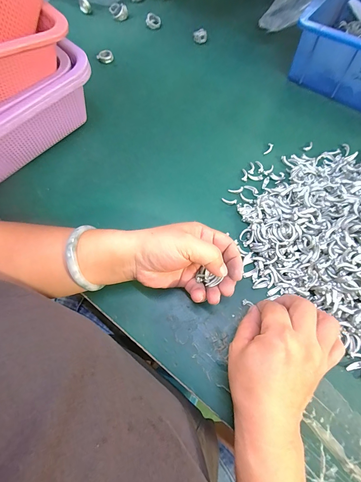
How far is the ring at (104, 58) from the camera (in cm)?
45.6
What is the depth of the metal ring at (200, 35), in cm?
46.8
